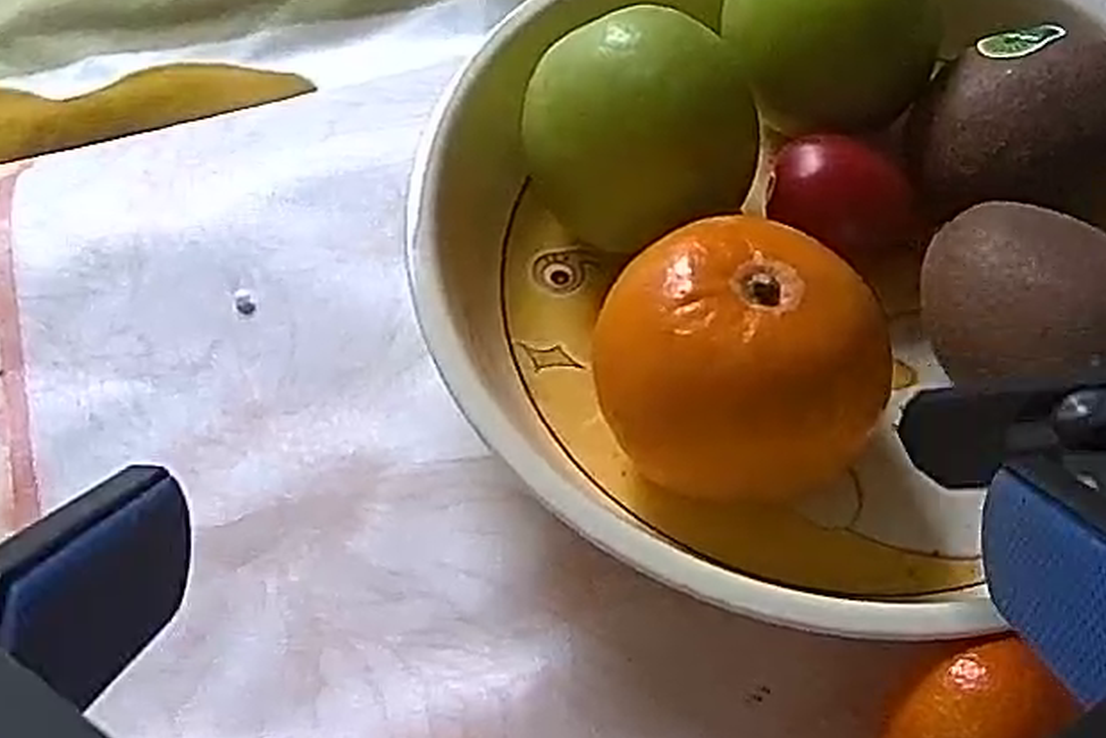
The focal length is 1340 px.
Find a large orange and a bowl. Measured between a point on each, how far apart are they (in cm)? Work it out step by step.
Large orange: pixel (740, 352), depth ~ 24.1 cm
Bowl: pixel (878, 554), depth ~ 25.8 cm
Offset in the image plane ~ 5.4 cm
Depth offset = 25.8 - 24.1 = 1.7 cm
Distance = sqrt(offset in the image plane**2 + depth offset**2) = sqrt(5.4**2 + 1.7**2) = 5.7 cm
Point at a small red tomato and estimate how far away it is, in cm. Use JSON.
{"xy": [838, 190], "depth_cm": 29.4}
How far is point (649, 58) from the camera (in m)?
0.288
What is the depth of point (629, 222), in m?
0.288
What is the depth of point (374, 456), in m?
0.280
